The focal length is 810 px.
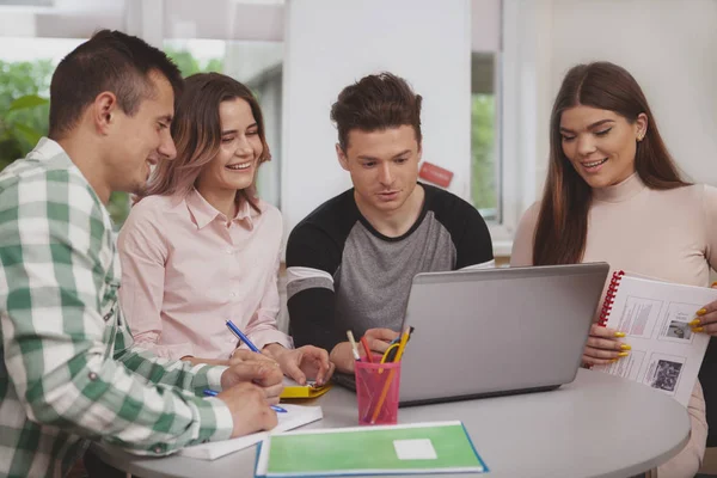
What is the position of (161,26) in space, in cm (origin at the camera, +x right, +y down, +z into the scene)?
(-77, -83, 319)

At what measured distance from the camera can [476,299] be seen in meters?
1.32

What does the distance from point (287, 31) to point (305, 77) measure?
0.19m

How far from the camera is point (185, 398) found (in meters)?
1.19

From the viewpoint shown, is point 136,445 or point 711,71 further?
point 711,71

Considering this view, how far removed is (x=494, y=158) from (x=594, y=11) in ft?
2.44

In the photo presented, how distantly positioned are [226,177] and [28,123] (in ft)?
5.03

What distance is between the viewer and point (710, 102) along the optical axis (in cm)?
337

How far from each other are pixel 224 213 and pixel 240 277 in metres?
0.17

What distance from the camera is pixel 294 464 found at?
1.08 meters

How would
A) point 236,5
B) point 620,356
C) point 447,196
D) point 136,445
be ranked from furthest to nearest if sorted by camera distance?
point 236,5
point 447,196
point 620,356
point 136,445

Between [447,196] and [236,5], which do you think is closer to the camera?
[447,196]

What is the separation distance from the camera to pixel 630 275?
2.08 metres

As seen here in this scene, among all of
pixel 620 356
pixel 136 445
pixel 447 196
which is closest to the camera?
pixel 136 445

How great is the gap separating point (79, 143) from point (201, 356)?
797 mm

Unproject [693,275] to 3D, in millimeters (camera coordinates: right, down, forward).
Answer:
(861, 94, 2092)

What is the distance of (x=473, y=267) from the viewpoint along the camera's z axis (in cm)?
203

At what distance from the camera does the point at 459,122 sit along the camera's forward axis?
11.1 ft

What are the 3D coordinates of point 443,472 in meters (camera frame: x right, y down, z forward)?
(0.11, 0.30, 1.06)

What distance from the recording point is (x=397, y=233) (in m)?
2.05

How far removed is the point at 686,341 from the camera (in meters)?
1.77

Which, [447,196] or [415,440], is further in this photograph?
[447,196]

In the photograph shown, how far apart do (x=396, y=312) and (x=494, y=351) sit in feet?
2.16
